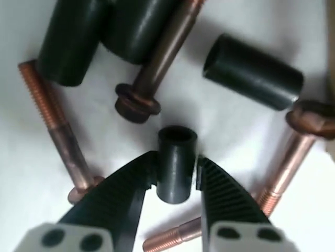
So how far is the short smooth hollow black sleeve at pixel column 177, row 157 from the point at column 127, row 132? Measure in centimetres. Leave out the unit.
3
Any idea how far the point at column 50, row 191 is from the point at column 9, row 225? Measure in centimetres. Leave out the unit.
5
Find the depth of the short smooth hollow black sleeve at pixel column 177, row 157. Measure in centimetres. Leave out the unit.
12
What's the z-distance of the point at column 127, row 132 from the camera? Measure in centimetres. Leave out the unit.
13
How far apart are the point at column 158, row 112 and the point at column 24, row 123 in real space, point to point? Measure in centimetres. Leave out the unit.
8
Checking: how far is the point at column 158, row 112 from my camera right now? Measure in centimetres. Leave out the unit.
11
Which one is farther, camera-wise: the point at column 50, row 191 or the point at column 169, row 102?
point at column 50, row 191
